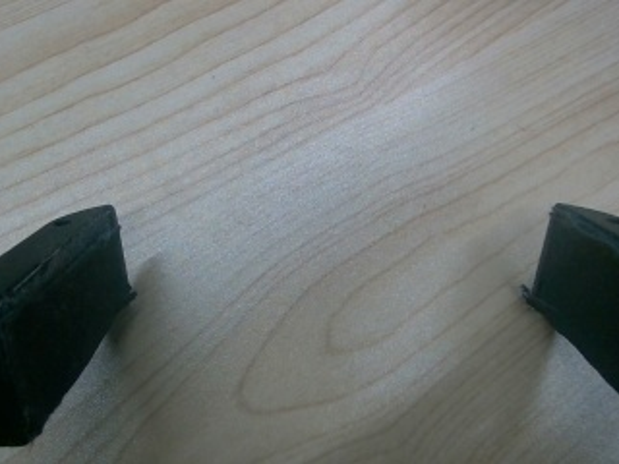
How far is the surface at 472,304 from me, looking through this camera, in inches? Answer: 3.8 in
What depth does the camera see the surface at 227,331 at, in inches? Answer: 3.7 in
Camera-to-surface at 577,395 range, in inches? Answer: 3.6 in
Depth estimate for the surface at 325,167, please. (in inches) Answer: 4.3 in
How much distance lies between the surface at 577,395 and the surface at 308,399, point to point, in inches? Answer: 2.3 in
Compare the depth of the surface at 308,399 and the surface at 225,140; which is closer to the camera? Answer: the surface at 308,399
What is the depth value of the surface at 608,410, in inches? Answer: 3.5 in
